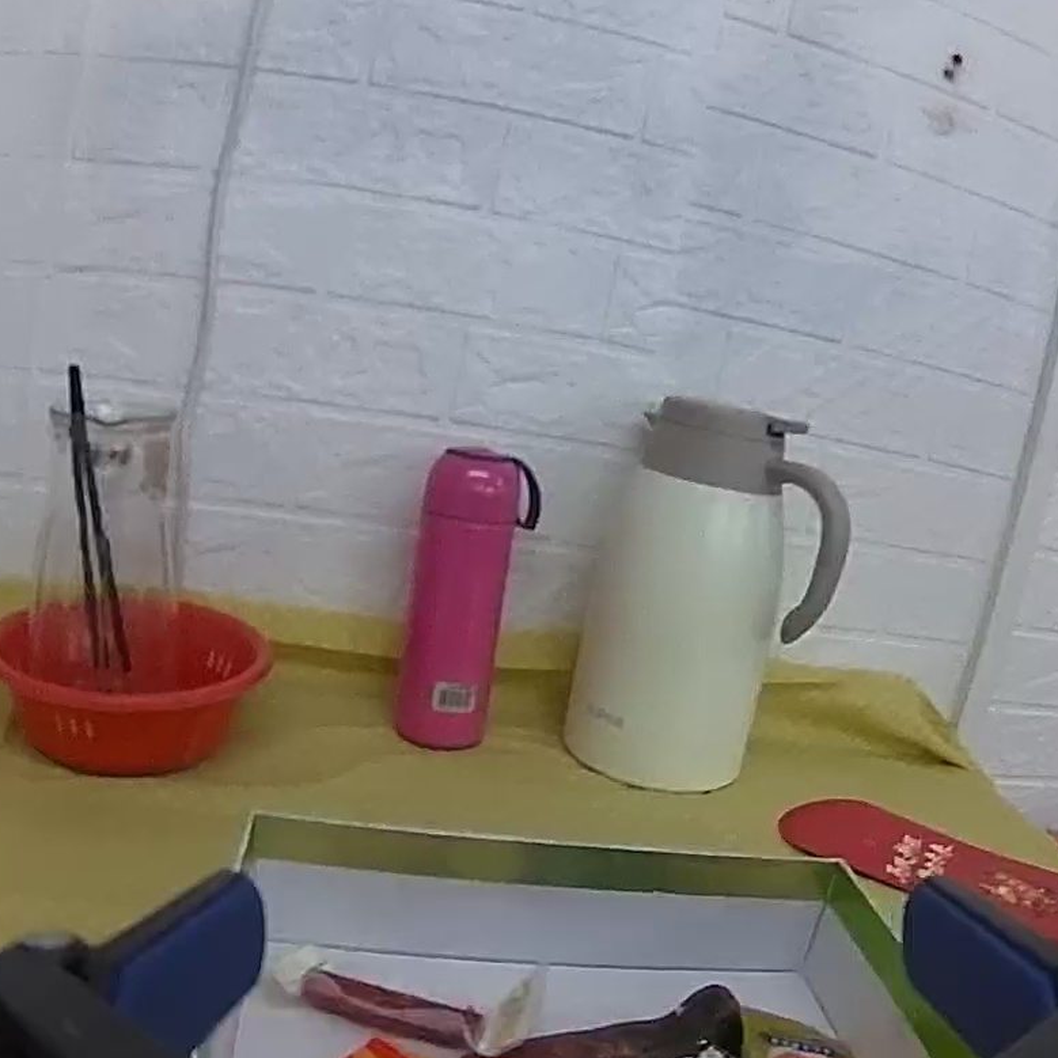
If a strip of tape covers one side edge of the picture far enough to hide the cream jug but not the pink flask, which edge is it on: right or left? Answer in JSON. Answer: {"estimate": "right"}
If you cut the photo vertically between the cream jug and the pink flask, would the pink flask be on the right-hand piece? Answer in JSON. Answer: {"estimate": "no"}
